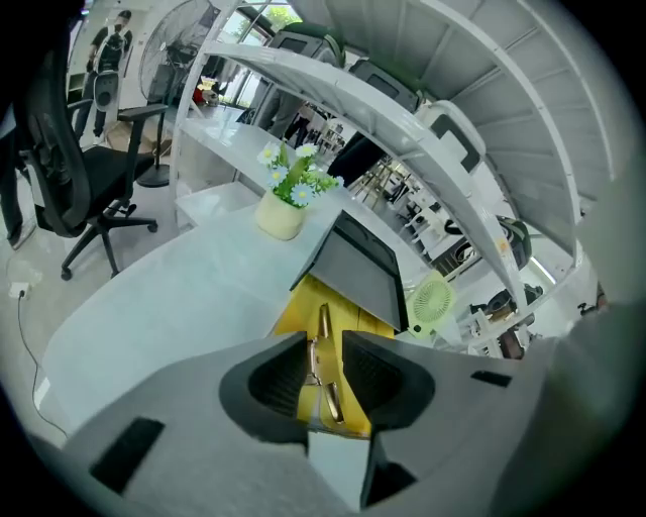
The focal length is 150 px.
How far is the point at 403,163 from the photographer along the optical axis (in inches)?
28.78

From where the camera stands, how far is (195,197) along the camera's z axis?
0.81 meters

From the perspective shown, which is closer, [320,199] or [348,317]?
[348,317]

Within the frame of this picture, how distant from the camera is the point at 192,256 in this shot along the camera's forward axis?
7.16 inches

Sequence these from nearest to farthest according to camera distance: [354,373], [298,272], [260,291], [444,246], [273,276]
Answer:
[354,373] → [260,291] → [273,276] → [298,272] → [444,246]

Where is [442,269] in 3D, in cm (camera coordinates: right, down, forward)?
(253.1, 26.1, 272.3)

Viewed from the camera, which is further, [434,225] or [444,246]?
[434,225]

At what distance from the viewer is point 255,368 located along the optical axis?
0.06 metres

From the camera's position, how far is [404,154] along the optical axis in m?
0.62

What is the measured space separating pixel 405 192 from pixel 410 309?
16.270 ft

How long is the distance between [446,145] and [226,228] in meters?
0.71

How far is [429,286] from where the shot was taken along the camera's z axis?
33.2 cm

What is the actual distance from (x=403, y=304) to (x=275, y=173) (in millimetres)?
325

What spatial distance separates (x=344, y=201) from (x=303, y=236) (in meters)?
0.51

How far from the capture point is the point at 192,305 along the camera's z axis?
5.90 inches

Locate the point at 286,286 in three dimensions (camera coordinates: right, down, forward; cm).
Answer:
(-6.2, 5.0, 25.1)

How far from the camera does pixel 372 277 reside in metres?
0.30

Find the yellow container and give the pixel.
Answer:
[290, 314]
